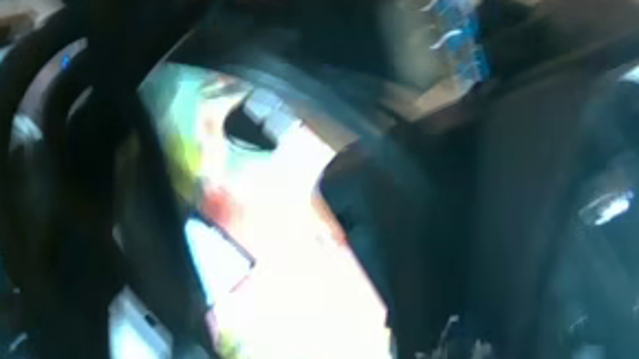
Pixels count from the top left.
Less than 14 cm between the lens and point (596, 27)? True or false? False
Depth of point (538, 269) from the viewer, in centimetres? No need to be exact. 13 cm
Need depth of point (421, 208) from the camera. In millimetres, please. 158 mm
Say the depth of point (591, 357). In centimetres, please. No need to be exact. 15 cm
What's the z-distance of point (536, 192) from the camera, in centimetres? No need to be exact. 14 cm
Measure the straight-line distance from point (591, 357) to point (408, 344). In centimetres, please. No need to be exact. 4 cm
